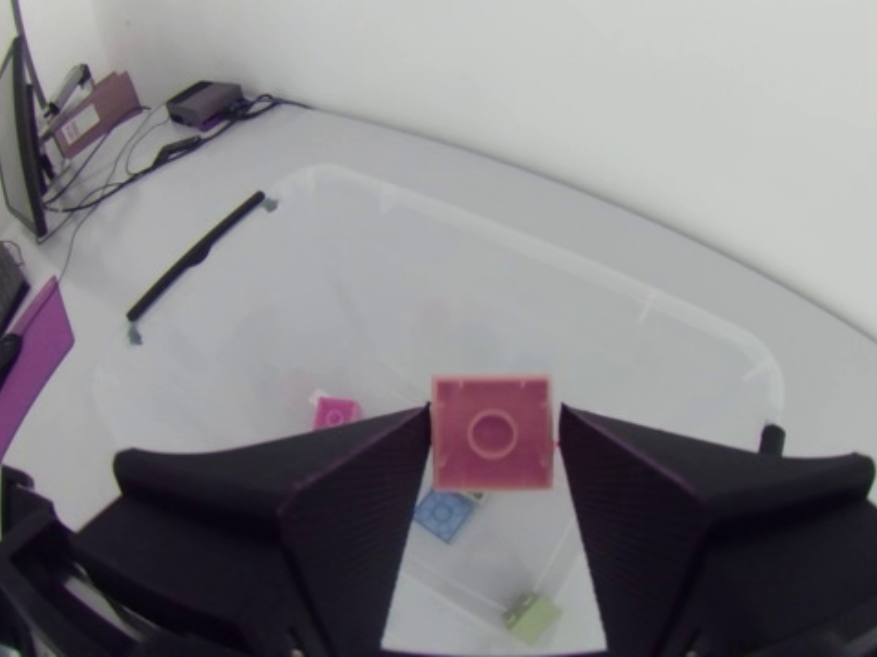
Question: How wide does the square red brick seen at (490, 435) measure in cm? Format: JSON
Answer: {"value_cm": 3.6}

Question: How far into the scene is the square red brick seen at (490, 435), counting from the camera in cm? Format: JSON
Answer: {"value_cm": 12.2}

